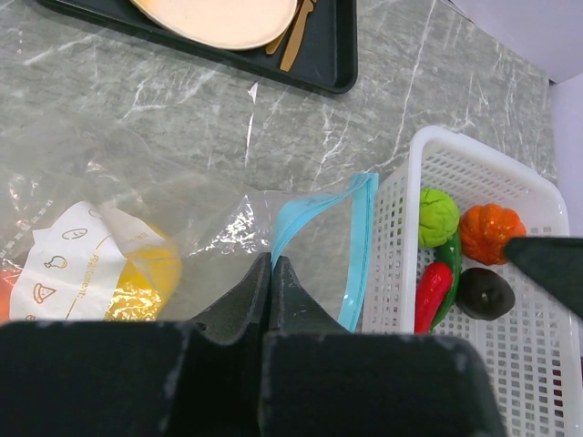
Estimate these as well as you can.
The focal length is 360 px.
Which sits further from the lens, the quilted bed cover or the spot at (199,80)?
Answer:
No quilted bed cover visible
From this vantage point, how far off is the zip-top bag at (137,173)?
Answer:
307 millimeters
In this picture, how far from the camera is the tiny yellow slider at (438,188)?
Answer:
No tiny yellow slider in view
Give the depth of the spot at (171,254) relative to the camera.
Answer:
285 millimeters
